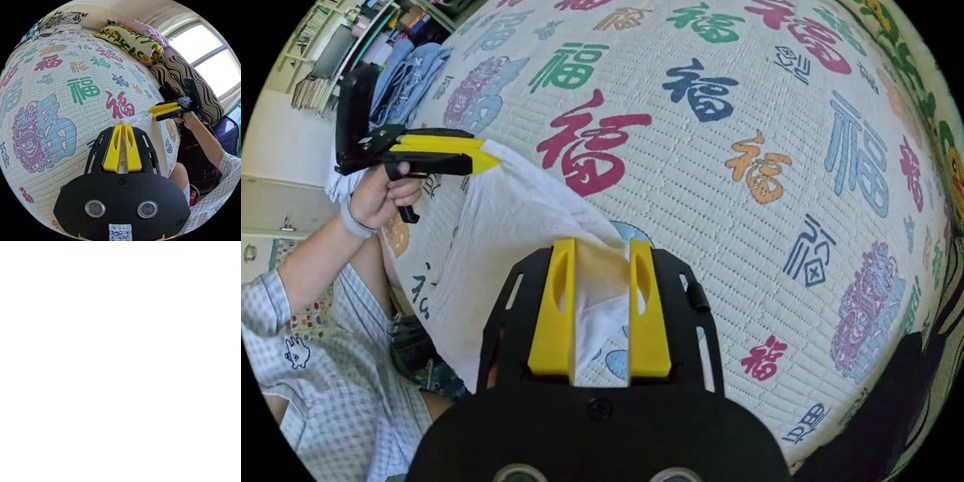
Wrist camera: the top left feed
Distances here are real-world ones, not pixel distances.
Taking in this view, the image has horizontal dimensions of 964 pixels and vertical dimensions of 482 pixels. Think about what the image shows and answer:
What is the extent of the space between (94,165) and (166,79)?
3.246 feet

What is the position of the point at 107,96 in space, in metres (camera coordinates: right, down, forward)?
(-0.041, -0.075, 0.223)

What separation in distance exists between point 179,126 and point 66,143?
2.325 feet

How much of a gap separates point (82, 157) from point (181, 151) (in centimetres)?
80.0

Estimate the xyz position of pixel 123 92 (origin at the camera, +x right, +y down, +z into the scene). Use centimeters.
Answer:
(1.0, -10.5, 27.0)

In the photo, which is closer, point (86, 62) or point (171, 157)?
point (86, 62)

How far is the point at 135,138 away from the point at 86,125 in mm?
120

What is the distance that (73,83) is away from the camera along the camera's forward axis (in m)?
0.177

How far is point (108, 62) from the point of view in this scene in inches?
12.28

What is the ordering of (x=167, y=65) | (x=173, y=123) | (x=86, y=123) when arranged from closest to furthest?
(x=86, y=123), (x=173, y=123), (x=167, y=65)

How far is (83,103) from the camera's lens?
173 millimetres

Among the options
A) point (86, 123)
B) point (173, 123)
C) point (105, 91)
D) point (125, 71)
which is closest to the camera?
point (86, 123)

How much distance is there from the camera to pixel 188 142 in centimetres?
50.8

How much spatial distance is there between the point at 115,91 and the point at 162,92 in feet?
1.771

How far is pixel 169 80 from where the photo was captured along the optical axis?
67.3 cm

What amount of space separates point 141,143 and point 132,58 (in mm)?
855

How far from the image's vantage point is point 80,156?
128mm

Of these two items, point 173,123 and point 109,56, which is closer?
point 109,56

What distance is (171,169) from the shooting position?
0.895ft

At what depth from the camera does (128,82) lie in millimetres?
324

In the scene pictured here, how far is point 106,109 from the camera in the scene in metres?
0.204

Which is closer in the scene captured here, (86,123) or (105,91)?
(86,123)

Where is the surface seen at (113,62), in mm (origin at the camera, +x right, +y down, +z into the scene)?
(-40, -326, 341)
